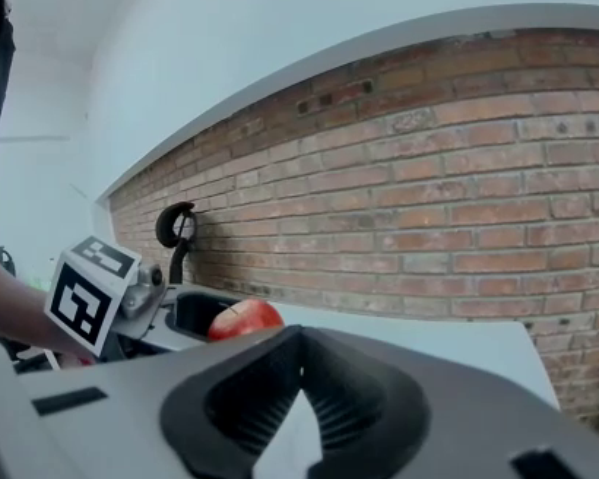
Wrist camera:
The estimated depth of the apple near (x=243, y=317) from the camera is 19.8 cm.
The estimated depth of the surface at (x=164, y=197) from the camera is 106.1 cm.
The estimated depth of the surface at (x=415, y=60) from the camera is 37.9 cm.
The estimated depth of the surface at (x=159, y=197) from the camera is 108.7 cm.
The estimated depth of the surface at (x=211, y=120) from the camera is 66.0 cm.
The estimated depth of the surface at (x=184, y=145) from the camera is 87.8 cm.
